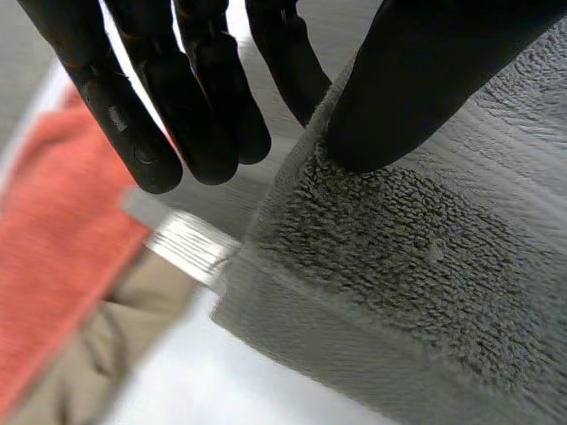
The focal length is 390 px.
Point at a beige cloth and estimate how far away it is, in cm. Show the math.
Position in the image: (73, 394)
Endpoints: (77, 334), (126, 374)
Apparent span = sqrt((126 - 77)**2 + (374 - 334)**2) = 63 px
Actual span ~ 4.3 cm
Distance = focal length * actual span / apparent span = 390 * 4.3 / 63 = 26.6 cm
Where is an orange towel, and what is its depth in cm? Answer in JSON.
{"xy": [60, 242], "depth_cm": 28.0}
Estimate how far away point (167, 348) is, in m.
0.26
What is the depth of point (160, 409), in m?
0.25
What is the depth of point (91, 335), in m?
0.27
